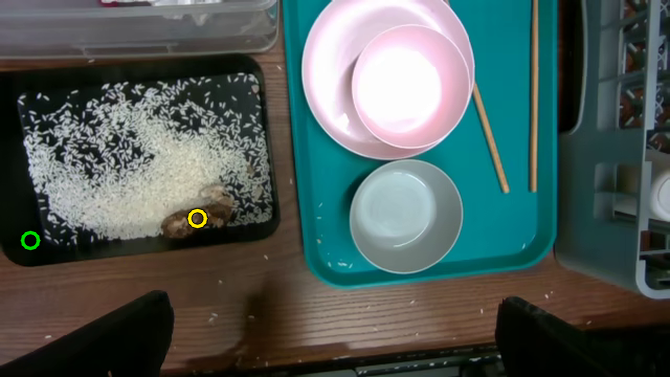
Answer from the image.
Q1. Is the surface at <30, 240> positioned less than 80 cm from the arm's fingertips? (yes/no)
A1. yes

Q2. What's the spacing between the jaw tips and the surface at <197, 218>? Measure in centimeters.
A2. 30.7 cm

